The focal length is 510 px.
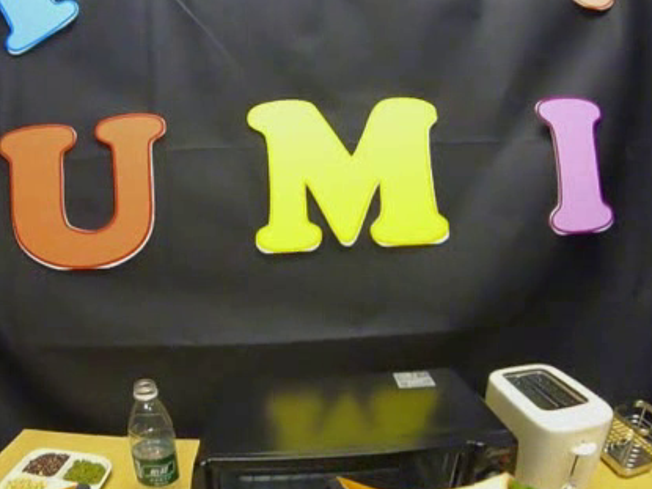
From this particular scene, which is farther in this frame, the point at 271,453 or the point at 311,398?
the point at 311,398

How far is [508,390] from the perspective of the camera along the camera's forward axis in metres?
0.619

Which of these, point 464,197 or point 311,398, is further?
point 464,197

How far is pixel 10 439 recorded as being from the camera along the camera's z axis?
78.2 cm

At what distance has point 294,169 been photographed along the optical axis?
82.8cm

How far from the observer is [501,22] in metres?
0.846

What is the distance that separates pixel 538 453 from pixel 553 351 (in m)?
0.406

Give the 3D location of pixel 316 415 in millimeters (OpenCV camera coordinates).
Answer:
(-4, 207, 512)

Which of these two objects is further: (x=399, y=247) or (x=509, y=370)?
(x=399, y=247)

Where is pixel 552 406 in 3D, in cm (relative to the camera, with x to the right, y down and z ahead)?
(30.1, 22.3, 56.9)

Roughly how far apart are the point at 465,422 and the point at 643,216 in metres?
0.719

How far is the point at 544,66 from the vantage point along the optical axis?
86.7cm

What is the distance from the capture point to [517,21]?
2.764 ft

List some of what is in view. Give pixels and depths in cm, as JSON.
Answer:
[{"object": "electric oven", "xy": [326, 461], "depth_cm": 42.5}, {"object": "toaster", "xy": [549, 431], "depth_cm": 52.0}, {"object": "dish", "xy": [52, 472], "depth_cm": 57.4}, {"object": "bottle", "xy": [153, 448], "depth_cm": 55.1}]

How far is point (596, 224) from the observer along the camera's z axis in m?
0.878

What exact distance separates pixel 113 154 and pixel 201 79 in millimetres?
213

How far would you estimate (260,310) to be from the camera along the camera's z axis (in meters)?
0.817

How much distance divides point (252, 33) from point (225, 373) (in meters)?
0.672
